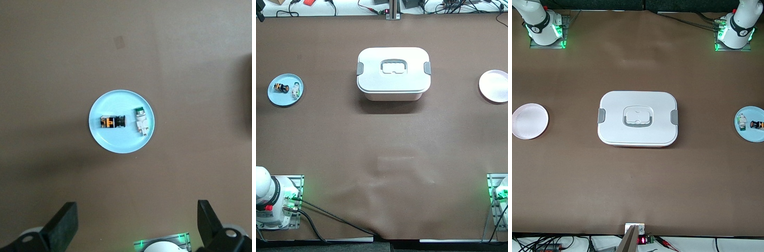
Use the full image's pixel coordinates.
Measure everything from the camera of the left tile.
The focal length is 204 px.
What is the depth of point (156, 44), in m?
0.541
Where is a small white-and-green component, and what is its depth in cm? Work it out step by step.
Position in the image: (142, 119)
Endpoints: (138, 107), (144, 135)
Size in the image = sqrt((144 - 138)**2 + (135 - 107)**2) = 29 px
Actual size ~ 7.9 cm
Depth = focal length * actual size / size in the image = 204 * 7.9 / 29 = 55.6 cm
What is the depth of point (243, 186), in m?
0.662
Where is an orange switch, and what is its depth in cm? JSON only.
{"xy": [112, 121], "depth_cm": 56.0}
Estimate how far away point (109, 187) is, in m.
0.647
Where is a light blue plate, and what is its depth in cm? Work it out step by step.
Position in the image: (119, 146)
Endpoints: (88, 121), (154, 121)
Size in the image = 154 - 88 = 66 px
Actual size ~ 18.8 cm
Depth = focal length * actual size / size in the image = 204 * 18.8 / 66 = 58.1 cm
